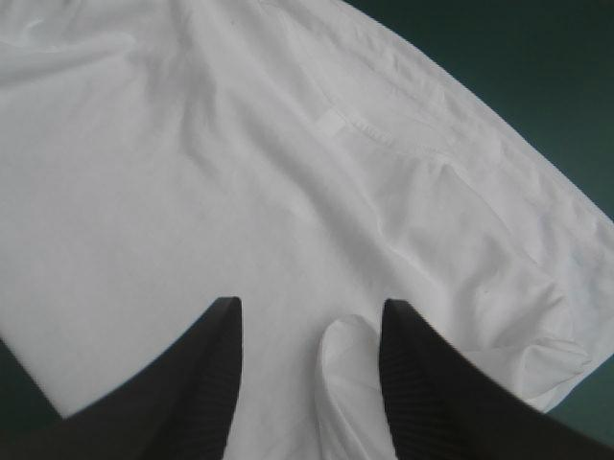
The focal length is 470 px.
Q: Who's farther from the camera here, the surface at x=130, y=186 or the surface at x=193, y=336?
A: surface at x=130, y=186
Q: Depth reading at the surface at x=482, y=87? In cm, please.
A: 32.5
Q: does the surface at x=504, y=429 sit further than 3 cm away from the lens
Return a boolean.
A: True
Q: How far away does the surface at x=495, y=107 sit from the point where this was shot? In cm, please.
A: 32.1
